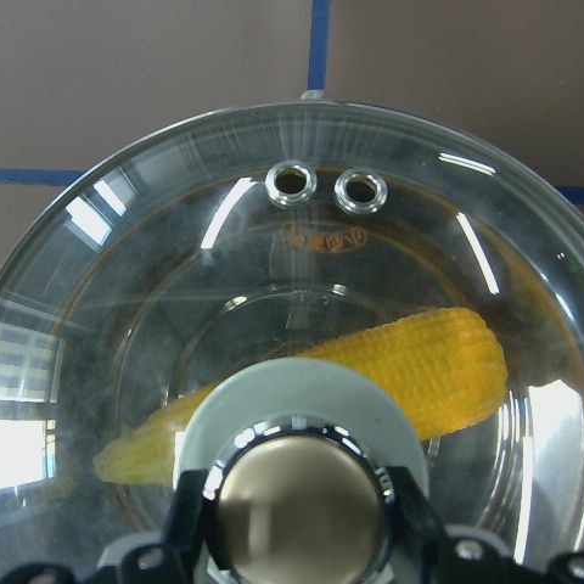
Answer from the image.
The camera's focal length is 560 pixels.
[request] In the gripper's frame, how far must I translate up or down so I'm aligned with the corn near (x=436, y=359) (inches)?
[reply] 1.1 in up
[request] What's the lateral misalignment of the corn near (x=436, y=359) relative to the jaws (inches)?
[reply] 2.4 in right
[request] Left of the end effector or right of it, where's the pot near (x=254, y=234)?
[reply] left
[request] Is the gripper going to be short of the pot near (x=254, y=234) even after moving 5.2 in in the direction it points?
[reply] no
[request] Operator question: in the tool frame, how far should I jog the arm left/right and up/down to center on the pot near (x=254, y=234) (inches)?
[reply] 0.4 in left, 3.0 in up
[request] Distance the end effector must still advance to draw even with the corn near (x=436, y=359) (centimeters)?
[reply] 6.3 cm
